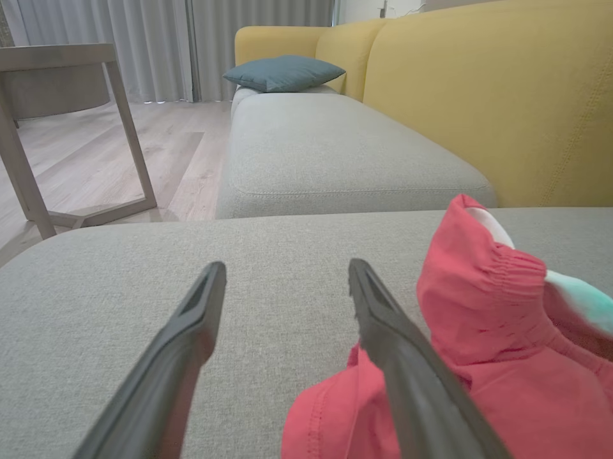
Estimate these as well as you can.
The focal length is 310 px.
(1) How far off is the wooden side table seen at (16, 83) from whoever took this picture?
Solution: About 660 mm.
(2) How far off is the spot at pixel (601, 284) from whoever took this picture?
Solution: About 291 mm.
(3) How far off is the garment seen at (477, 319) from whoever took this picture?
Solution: About 156 mm.
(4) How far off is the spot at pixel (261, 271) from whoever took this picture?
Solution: About 295 mm.
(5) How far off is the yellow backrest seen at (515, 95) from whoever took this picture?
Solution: About 656 mm.
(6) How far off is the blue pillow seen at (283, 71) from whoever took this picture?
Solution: About 1556 mm.
